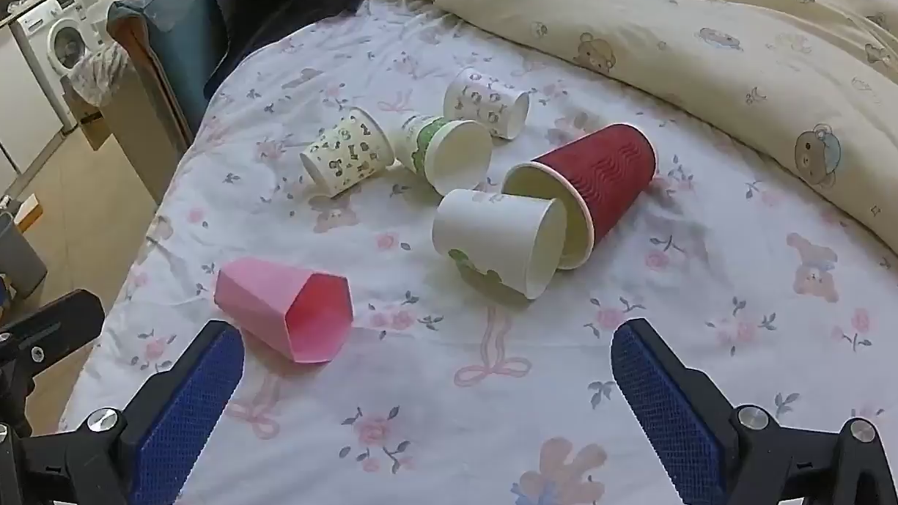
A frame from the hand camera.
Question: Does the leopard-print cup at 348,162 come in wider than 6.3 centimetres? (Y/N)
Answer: Y.

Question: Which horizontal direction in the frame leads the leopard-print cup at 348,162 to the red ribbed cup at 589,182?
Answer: Right.

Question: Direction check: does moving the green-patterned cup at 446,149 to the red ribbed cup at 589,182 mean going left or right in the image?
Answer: Right.

